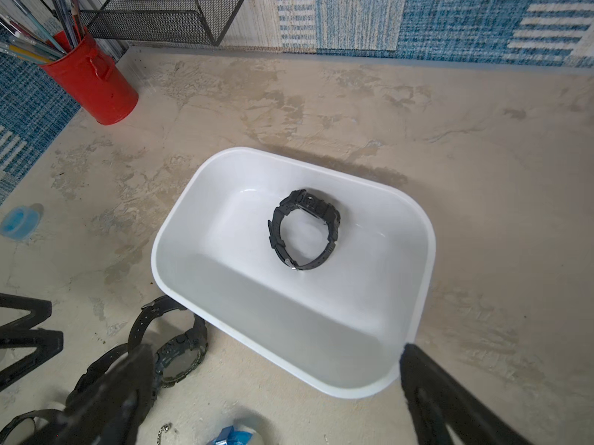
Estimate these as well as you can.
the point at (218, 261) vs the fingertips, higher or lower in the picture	Higher
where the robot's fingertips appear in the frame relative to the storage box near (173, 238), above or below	Below
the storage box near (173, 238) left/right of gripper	Left
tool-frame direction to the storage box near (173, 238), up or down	Down
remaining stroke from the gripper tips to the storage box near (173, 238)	17.7 centimeters
